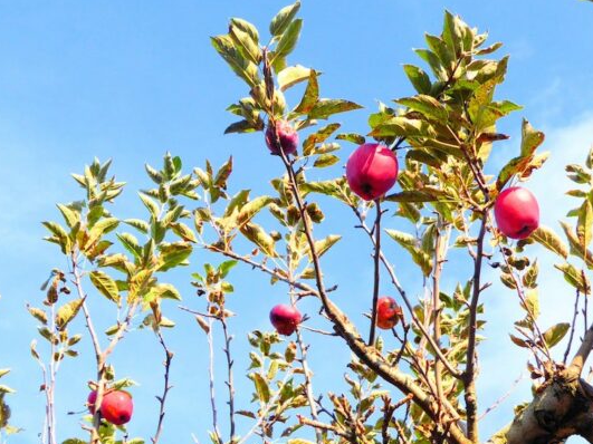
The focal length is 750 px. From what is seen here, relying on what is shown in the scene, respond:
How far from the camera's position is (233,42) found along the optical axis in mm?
2660

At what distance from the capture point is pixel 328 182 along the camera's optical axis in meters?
3.25

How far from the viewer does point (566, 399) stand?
274 centimetres

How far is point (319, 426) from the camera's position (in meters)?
3.05

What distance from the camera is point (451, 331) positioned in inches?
178

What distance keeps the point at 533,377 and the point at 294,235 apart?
1.46m

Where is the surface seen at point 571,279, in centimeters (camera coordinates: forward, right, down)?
(323, 120, 25)

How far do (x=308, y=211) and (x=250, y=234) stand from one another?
1.01ft

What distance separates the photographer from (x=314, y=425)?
308 cm

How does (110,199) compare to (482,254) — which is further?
(110,199)

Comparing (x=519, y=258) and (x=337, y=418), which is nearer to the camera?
(x=519, y=258)

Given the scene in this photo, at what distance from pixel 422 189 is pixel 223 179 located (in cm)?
114

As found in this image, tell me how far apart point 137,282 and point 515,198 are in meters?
1.83

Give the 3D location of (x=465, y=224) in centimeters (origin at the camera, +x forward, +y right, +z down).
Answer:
(362, 82, 1)

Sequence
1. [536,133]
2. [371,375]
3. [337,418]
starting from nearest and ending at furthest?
[536,133] < [337,418] < [371,375]

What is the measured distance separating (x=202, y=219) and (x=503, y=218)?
4.71 feet

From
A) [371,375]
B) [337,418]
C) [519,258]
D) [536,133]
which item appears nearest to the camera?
[536,133]

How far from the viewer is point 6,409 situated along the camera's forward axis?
12.2 feet

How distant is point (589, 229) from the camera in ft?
10.1

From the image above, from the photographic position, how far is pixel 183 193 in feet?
12.5

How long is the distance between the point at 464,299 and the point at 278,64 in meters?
2.36

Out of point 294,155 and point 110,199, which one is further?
point 110,199

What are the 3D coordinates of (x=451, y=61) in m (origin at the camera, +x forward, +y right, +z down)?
(2.62, 0.55, -0.57)
